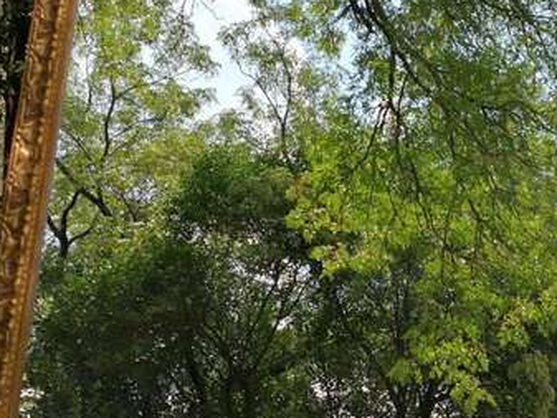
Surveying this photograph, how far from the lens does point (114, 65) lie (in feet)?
13.6

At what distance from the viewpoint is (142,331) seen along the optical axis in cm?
384

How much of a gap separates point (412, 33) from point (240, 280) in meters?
1.21

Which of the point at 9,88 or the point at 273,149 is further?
the point at 9,88

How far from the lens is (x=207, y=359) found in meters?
3.75

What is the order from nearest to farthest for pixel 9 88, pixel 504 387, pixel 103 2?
1. pixel 504 387
2. pixel 103 2
3. pixel 9 88

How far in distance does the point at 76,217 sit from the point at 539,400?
6.26 feet

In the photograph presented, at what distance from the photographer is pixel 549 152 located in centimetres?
367

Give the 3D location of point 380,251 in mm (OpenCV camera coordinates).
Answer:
(390, 163, 3676)

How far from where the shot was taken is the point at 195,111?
4.04m

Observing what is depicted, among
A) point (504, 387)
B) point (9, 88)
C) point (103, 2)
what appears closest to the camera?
point (504, 387)

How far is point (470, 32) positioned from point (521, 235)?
2.86ft

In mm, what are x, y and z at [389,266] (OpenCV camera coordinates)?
(419, 218, 3653)

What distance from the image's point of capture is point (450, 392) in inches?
138

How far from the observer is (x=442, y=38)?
12.8 ft

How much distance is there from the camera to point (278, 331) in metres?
3.72

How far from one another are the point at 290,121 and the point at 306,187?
0.29 metres

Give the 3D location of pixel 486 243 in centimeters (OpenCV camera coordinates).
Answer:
(79, 13, 362)

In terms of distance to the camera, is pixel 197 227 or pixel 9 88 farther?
pixel 9 88

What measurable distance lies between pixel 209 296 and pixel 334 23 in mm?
1211

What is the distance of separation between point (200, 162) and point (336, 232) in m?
0.64

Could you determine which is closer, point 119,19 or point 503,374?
point 503,374

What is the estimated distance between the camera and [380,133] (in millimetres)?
3796
